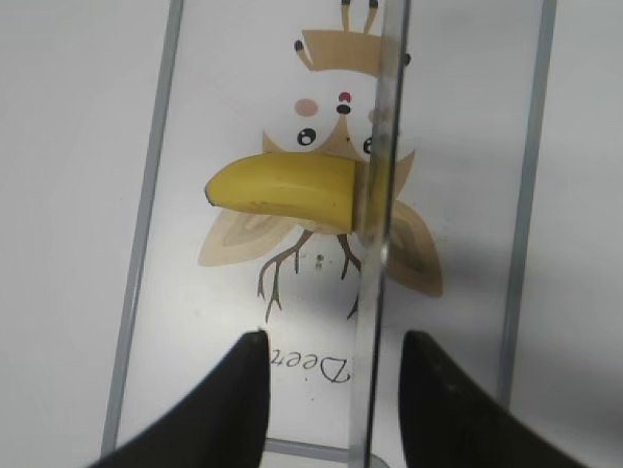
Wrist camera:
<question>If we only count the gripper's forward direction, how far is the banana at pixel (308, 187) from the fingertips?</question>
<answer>Around 15 cm</answer>
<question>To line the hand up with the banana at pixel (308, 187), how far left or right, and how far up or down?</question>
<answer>1 cm left, 0 cm up</answer>
